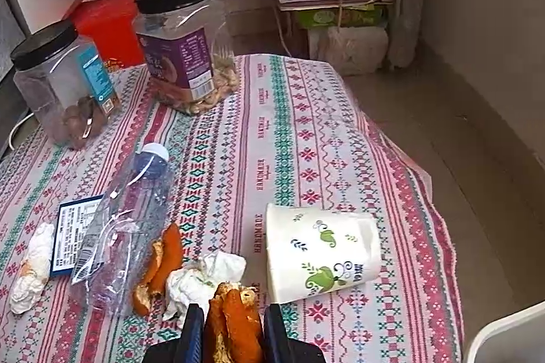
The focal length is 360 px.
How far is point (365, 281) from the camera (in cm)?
25.3
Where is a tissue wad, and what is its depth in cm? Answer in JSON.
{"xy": [205, 279], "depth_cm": 26.8}
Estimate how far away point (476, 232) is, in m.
0.579
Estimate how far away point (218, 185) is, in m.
0.372
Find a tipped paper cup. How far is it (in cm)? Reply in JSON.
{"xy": [323, 248], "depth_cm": 24.7}
